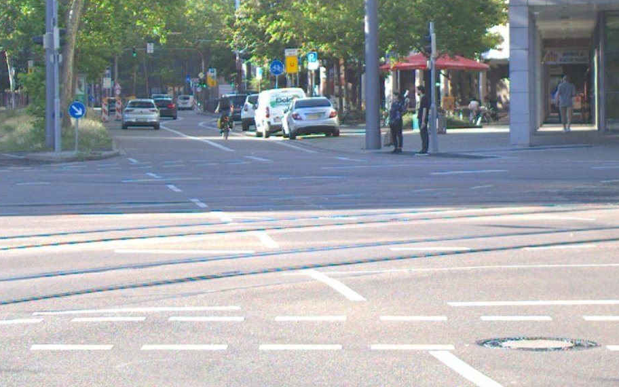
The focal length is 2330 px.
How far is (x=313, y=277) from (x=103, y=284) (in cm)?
186

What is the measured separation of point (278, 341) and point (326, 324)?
1209 millimetres

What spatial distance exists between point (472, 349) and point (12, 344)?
286 cm

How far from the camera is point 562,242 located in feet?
79.8

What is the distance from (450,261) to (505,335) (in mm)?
6333

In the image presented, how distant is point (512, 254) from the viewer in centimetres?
2218

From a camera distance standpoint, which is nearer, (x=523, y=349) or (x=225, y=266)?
(x=523, y=349)

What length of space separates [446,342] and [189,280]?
559 cm

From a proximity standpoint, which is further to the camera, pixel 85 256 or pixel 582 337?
pixel 85 256

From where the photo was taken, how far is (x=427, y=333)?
15.2 meters

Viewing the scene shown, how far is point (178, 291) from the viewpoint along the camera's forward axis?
1867cm

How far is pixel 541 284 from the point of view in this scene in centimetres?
1873

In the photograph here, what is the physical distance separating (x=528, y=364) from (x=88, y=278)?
24.3ft

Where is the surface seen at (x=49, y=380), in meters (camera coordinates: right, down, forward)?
(-1.42, 1.02, 12.72)

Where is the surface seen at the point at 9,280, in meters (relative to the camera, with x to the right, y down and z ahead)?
(-2.60, 0.74, 20.09)

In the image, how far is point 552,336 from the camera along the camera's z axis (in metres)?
15.1

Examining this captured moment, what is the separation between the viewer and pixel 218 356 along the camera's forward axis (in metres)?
13.9

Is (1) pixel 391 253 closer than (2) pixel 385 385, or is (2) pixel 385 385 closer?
(2) pixel 385 385

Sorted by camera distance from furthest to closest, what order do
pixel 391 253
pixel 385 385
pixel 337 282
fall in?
pixel 391 253 → pixel 337 282 → pixel 385 385

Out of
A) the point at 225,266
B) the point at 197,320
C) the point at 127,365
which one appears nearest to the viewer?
the point at 127,365

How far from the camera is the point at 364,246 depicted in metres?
24.0

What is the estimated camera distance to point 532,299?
17.6 meters

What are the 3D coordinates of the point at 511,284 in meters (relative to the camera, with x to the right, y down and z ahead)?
(1.62, 0.72, 18.71)
